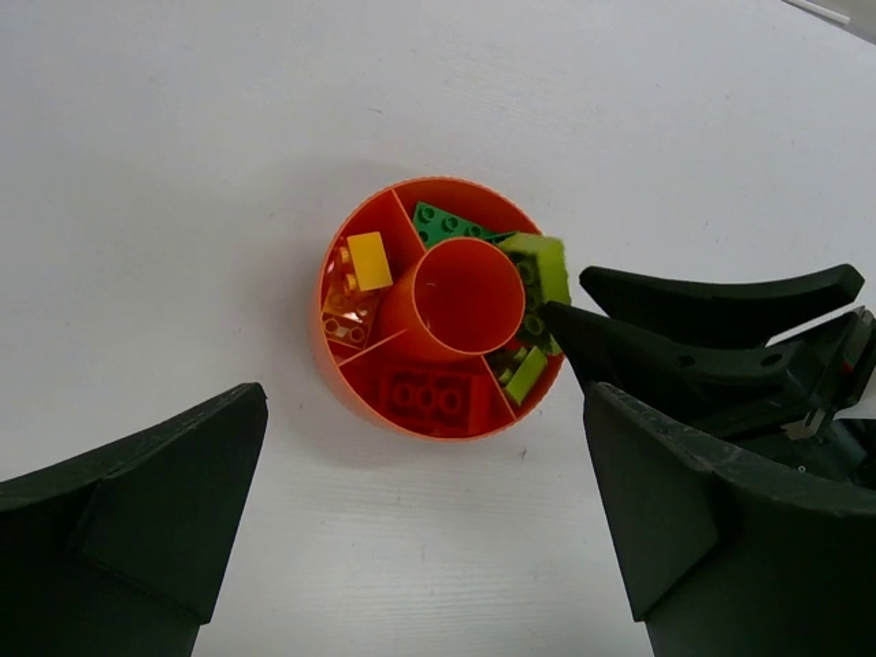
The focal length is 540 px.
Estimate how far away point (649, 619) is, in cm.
10.5
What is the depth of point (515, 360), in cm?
30.2
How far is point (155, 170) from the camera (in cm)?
34.4
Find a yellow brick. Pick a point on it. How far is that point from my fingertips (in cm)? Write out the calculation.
Where the fingertips would meet: pixel (420, 394), depth ≈ 14.9 cm
Yellow brick: pixel (366, 247), depth ≈ 29.6 cm
Ahead = object depth - fingertip depth = 29.6 - 14.9 = 14.7 cm
Right of the fingertips ≈ -3.6 cm
Down from the fingertips ≈ -6.5 cm
Total distance = √(ahead² + right² + down²) = √(14.7² + (-3.6)² + (-6.5)²) = 16.5 cm
